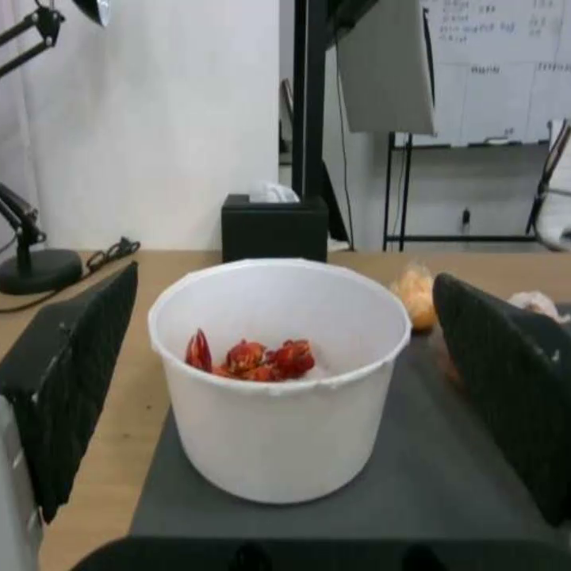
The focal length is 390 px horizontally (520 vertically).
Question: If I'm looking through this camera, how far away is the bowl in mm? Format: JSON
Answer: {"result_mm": 247}

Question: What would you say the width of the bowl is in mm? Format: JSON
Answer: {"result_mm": 190}

